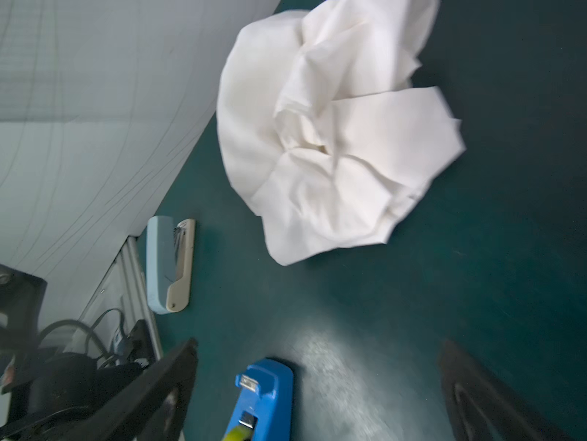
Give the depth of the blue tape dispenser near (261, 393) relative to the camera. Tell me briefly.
Roughly 0.257 m from the viewpoint.
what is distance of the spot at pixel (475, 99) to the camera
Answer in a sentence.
The spot at pixel (475, 99) sits about 0.231 m away.
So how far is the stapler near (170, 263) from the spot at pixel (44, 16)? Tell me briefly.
~0.395 m
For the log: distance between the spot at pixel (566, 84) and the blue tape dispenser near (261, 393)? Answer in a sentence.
I get 0.382 m.
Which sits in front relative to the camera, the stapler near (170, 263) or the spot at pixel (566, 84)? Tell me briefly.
Going with the spot at pixel (566, 84).
